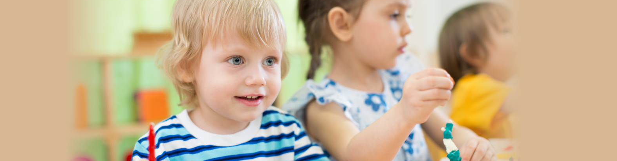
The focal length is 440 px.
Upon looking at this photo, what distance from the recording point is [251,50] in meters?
0.62

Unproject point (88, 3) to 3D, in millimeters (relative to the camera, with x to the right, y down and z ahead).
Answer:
(-888, -312, 1781)

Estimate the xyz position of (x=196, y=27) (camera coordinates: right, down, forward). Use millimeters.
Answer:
(-159, -75, 627)

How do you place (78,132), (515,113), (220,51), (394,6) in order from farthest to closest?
(78,132), (515,113), (394,6), (220,51)

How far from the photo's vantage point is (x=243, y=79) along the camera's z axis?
0.62m

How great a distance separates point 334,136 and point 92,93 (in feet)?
4.92

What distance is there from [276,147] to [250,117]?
88 mm

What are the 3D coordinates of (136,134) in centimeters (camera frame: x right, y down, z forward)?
(-77, 24, 198)

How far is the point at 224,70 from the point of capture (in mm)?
610

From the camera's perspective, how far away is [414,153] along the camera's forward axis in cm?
86

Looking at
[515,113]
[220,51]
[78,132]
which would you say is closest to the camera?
[220,51]

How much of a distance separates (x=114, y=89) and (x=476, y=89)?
146cm

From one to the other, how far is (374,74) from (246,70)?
378 mm

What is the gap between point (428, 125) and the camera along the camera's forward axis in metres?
0.93

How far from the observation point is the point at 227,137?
666 millimetres

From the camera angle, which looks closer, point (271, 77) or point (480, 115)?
point (271, 77)

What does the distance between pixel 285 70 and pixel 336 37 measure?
162mm

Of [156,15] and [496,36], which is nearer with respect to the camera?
[496,36]

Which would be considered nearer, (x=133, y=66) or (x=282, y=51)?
(x=282, y=51)

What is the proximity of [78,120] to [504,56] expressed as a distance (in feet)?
5.37

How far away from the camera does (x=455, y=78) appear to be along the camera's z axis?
5.07 feet

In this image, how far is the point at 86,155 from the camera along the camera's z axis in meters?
1.85

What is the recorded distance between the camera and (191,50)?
63cm
